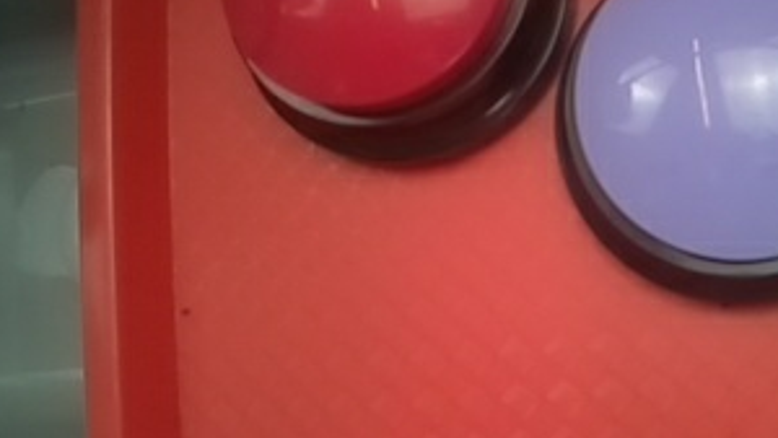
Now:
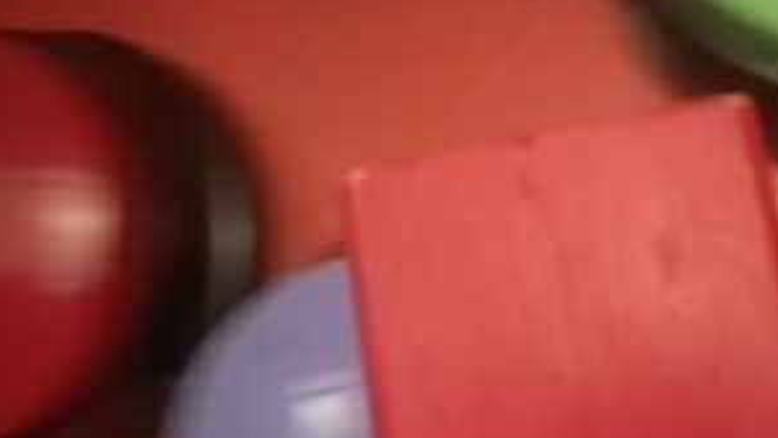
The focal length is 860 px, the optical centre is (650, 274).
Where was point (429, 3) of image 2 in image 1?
out of view
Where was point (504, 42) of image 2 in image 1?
out of view
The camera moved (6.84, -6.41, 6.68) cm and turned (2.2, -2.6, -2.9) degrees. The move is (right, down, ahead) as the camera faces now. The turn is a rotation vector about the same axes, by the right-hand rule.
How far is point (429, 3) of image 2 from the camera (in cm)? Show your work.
In image 1: out of view, so can't triangulate
Depth by eye ≈ 16.7 cm
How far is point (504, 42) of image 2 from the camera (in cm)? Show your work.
In image 1: out of view, so can't triangulate
Depth by eye ≈ 16.4 cm
